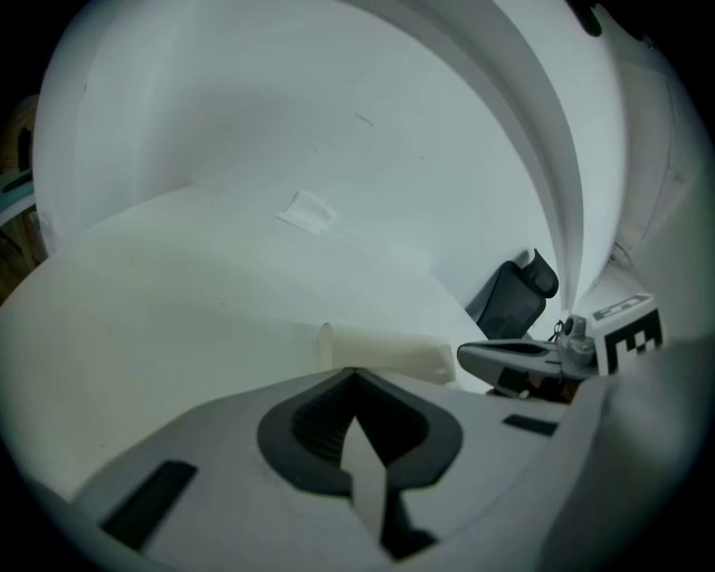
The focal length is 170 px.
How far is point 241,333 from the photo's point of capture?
0.127 meters

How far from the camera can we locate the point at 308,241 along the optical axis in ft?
1.058

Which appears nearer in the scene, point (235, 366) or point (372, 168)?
point (235, 366)

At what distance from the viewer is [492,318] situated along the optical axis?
2.513 ft

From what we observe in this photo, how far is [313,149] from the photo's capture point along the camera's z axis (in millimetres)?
313

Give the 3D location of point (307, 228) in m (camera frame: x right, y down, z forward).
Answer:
(-0.114, -0.133, 0.371)

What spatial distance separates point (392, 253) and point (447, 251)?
225mm

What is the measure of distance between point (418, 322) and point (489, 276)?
2.372ft

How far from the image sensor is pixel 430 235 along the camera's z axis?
514 millimetres

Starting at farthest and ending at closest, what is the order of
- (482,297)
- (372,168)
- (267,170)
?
(482,297) → (372,168) → (267,170)

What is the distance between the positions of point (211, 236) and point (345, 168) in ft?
1.050

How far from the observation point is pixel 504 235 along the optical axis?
577mm

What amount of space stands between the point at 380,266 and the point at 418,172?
0.278m

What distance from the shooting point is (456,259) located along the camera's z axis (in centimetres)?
60.5

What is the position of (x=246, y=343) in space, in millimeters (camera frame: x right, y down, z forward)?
(-93, 49, 123)

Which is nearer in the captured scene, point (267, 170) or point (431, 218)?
point (267, 170)

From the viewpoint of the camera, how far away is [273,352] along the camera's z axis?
0.130 meters

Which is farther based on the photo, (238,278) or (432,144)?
(432,144)

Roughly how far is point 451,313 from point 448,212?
31.8 centimetres

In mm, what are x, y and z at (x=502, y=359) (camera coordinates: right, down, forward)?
(122, 62, 109)

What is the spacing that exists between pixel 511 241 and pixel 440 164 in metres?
0.556

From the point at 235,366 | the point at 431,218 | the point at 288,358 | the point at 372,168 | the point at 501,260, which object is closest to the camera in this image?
the point at 235,366

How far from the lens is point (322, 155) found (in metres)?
0.326
